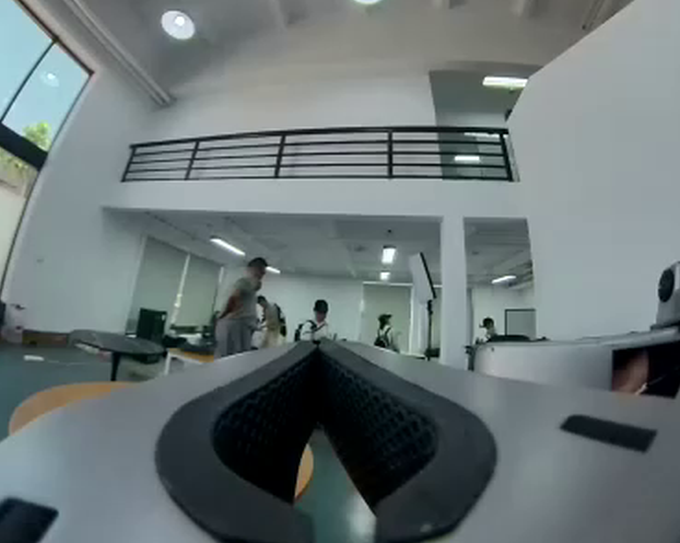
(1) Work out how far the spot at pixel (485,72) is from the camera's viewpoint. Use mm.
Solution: 3262 millimeters.
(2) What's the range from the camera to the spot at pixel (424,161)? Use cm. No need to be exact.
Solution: 308 centimeters.
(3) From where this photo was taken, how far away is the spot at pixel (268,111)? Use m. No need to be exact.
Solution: 3.48 meters.
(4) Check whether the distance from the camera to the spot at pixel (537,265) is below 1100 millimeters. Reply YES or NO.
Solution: NO.
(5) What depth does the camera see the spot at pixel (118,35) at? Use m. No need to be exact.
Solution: 2.53 meters.
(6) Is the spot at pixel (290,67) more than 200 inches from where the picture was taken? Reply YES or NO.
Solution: NO.
